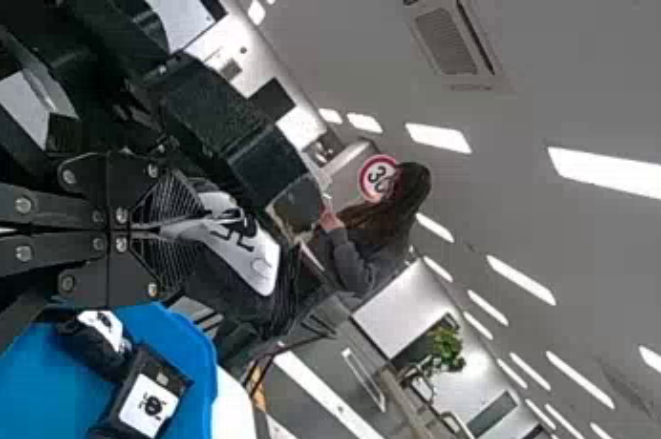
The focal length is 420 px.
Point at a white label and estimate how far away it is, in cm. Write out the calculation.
Pixel: (149, 405)
Endpoints: (129, 396), (167, 418)
Size in the image = √((167 − 129)² + (418 − 396)²) = 44 px
Physical size ≈ 4.9 cm
Distance = focal length × physical size / size in the image = 420 × 4.9 / 44 = 46.8 cm
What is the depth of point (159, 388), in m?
0.476
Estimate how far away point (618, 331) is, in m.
3.960
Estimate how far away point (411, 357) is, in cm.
795.3
